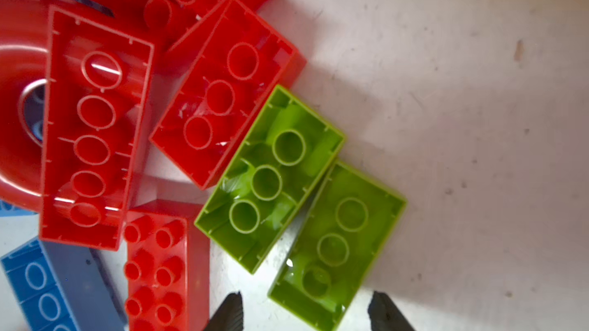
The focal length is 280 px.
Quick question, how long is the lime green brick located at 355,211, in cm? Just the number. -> 6.4
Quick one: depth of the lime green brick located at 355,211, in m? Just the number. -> 0.117
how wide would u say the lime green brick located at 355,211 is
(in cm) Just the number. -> 3.2
